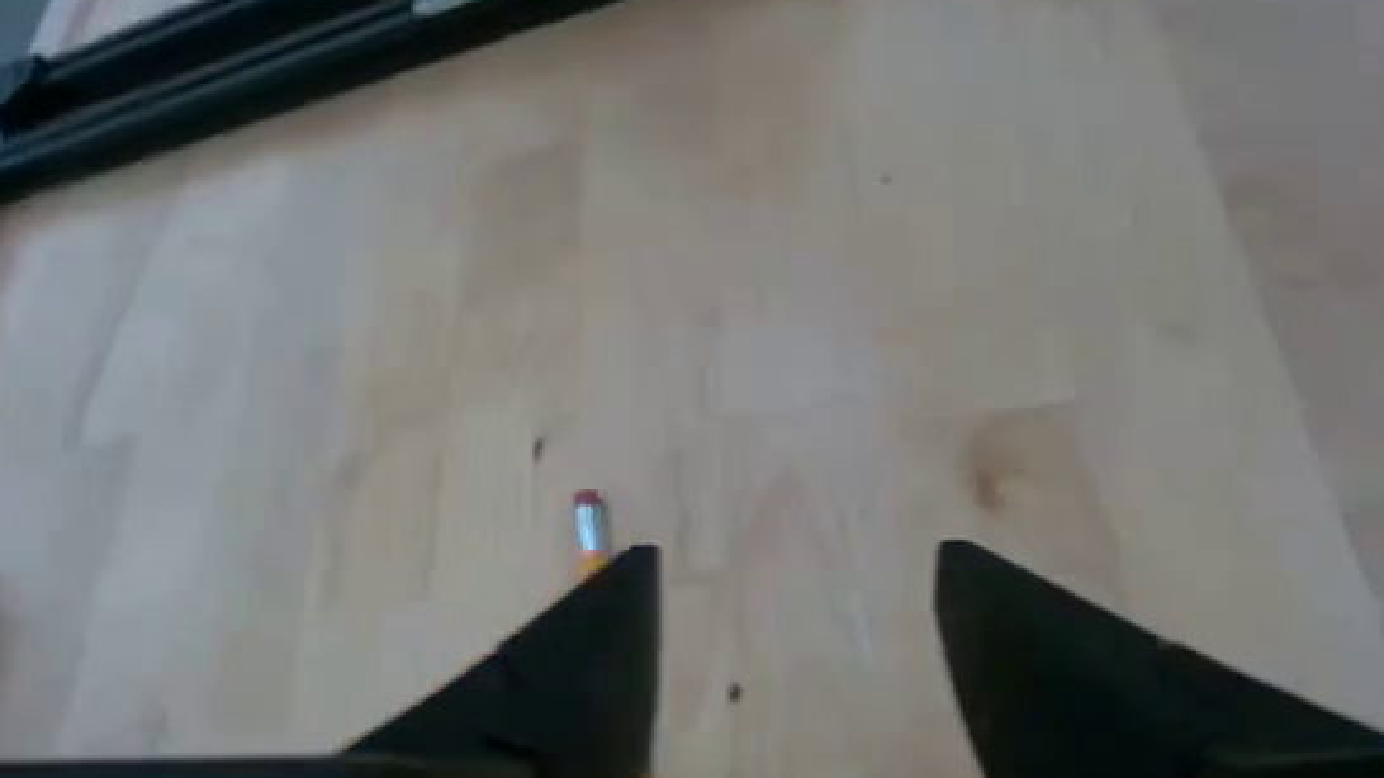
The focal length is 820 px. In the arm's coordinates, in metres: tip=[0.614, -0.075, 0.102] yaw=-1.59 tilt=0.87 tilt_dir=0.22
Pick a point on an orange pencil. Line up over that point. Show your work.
Orange pencil: pixel (589, 515)
Where the gripper would land: (872, 687)
Error right in the image: about -0.072 m
Error up in the image: about 0.049 m
Image right, in the arm's axes = (cos(yaw), sin(yaw)) = (cos(-1.59), sin(-1.59)) = (-0.019, -1.000)
Image up, in the arm's axes = (-sin(yaw), cos(yaw)) = (1.000, -0.019)
Move = error right * image right + error up * image up = -0.072 * (-0.019, -1.000) + 0.049 * (1.000, -0.019) = (0.050, 0.071) m
Target = tip + move = (0.614, -0.075) + (0.050, 0.071) = (0.664, -0.004) m
Length of the move = sqrt(0.050^2 + 0.071^2) = 0.087 m
Lined up to begin with (within 0.02 m)? 0.087 >= 0.02, so no
